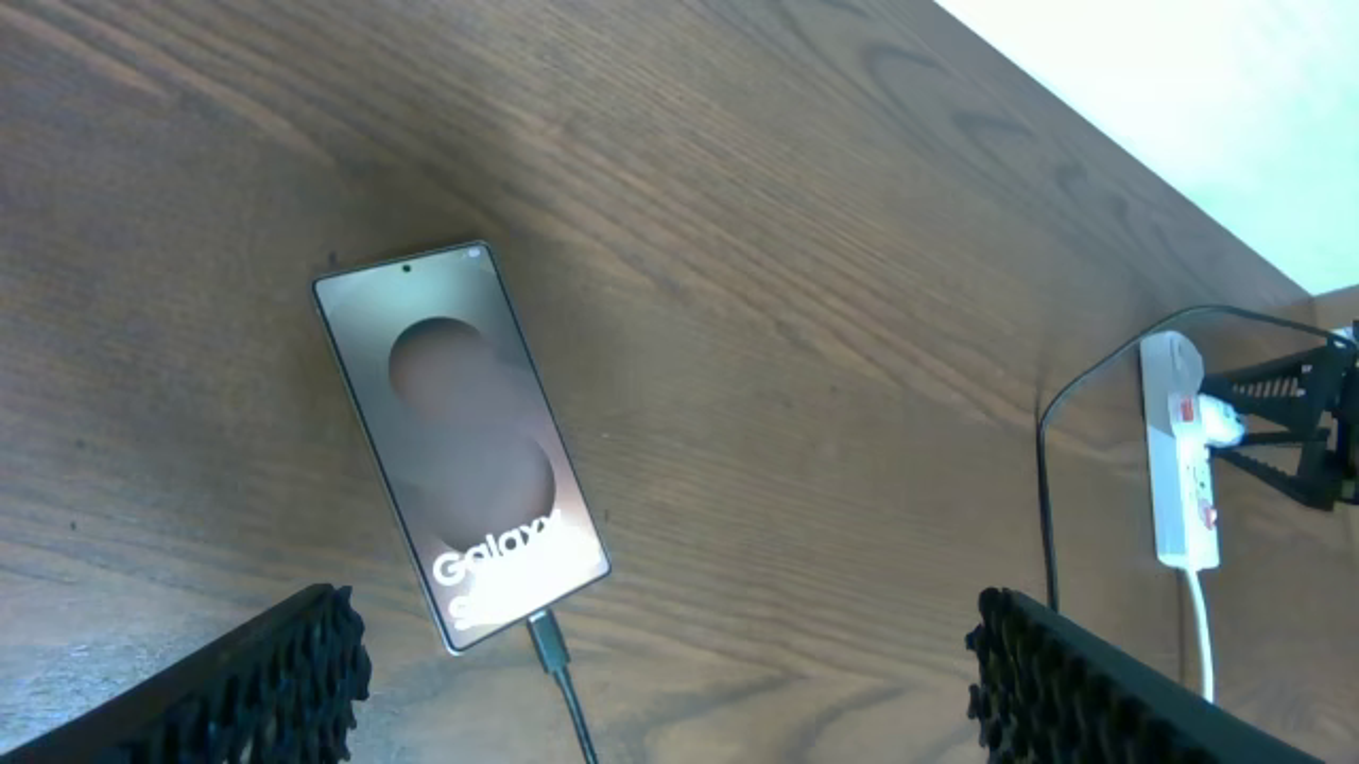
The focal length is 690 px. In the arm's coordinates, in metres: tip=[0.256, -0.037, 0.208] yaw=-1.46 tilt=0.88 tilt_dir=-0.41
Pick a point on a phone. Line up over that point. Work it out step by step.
Phone: pixel (417, 310)
Going straight down, the gripper lands at: (397, 592)
Offset right in the picture ~ -0.007 m (measured parallel to the ground, though from here the point appears right of the landing spot)
Offset up in the picture ~ 0.114 m
Picture right, in the arm's axes = (cos(yaw), sin(yaw)) = (cos(-1.46), sin(-1.46)) = (0.111, -0.994)
Picture up, in the arm's axes = (-sin(yaw), cos(yaw)) = (0.994, 0.111)
Move = offset right * picture right + offset up * picture up = -0.007 * (0.111, -0.994) + 0.114 * (0.994, 0.111) = (0.113, 0.020) m
Target = tip + move = (0.256, -0.037) + (0.113, 0.020) = (0.369, -0.017) m
Distance to move = sqrt(0.113**2 + 0.020**2) = 0.115 m
Lined up before moving (within 0.02 m)? 0.115 >= 0.02, so no
